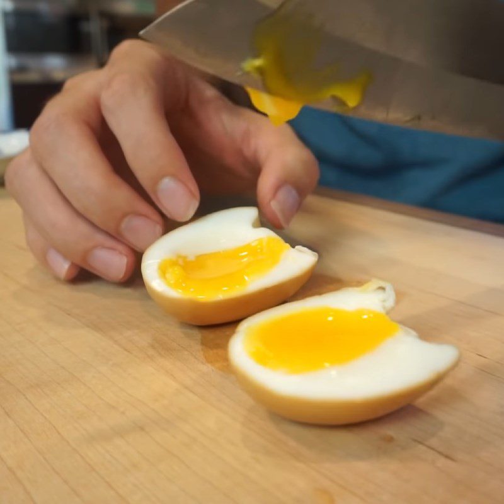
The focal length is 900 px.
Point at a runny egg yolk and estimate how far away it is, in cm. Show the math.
Pixel: (316, 337)
Endpoints: (246, 349), (398, 326)
Apparent size = sqrt((398 - 246)**2 + (349 - 326)**2) = 154 px
Real size ~ 3.6 cm
Distance = focal length * real size / apparent size = 900 * 3.6 / 154 = 21.0 cm
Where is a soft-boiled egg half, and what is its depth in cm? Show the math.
Pixel: (336, 358)
Endpoints: (230, 358), (457, 358)
Apparent size = 457 - 230 = 227 px
Real size ~ 5.1 cm
Distance = focal length * real size / apparent size = 900 * 5.1 / 227 = 20.2 cm
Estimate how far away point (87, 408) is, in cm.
20.6
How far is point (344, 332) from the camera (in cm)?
21.2
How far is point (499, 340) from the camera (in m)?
0.230
